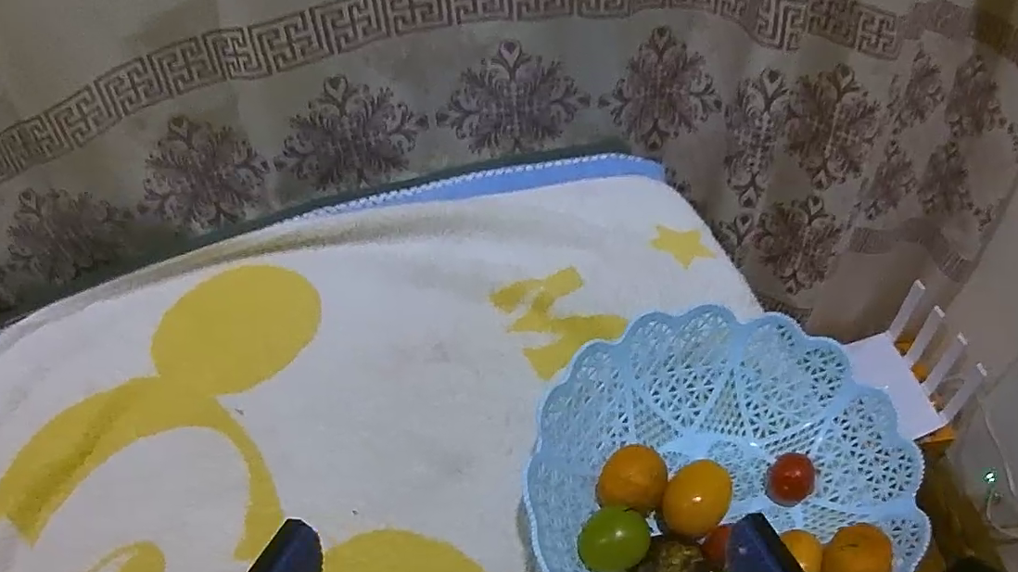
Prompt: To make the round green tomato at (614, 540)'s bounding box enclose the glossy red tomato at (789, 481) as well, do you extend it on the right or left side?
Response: Right.

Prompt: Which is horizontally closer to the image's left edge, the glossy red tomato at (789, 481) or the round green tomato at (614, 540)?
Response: The round green tomato.

